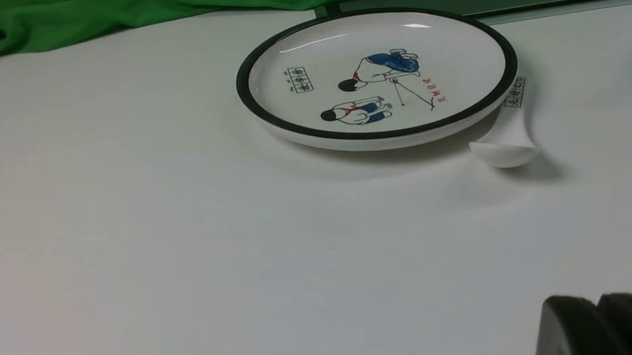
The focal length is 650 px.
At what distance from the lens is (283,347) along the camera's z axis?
0.928ft

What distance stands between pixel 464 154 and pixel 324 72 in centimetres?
13.6

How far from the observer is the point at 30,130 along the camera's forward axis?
18.28 inches

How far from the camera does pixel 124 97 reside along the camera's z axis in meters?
0.49

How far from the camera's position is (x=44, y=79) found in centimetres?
52.9

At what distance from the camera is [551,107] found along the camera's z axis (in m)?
0.41

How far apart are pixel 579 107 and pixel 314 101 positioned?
172mm

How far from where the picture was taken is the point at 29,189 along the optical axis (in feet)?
1.33

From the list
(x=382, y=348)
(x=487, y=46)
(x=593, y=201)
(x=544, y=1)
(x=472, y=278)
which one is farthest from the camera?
(x=544, y=1)

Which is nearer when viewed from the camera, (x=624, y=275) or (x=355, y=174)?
(x=624, y=275)

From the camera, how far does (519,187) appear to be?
35.2cm

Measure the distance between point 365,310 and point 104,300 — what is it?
128 millimetres

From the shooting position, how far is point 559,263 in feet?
0.99

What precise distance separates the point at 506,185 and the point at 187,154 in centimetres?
19.8

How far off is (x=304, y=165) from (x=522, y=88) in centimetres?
15.2

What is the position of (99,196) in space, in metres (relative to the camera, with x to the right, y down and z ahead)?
(-0.128, 0.011, 0.390)

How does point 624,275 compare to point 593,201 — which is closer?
point 624,275

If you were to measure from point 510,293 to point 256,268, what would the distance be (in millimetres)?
123

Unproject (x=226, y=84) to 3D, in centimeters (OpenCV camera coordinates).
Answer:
(-6.7, -7.0, 48.9)

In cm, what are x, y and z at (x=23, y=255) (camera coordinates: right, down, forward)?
(-15.7, 4.2, 35.4)

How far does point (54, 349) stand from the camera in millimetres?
298

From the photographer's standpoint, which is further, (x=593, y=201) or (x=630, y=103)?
(x=630, y=103)

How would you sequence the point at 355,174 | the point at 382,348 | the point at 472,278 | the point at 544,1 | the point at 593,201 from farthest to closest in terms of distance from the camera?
the point at 544,1 → the point at 355,174 → the point at 593,201 → the point at 472,278 → the point at 382,348
